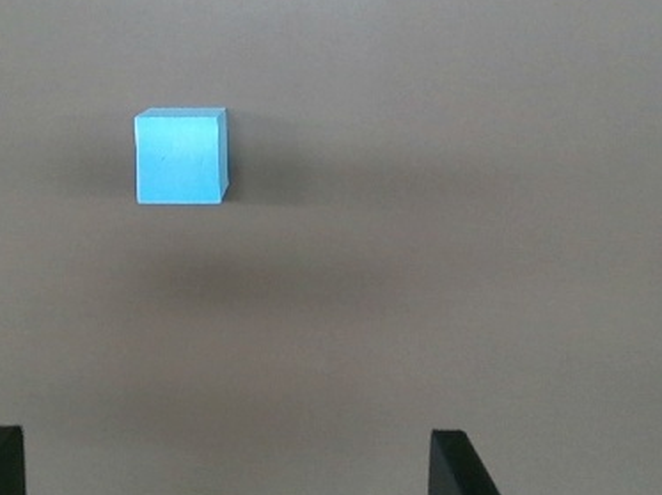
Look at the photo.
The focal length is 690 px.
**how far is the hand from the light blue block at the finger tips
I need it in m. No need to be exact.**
0.33

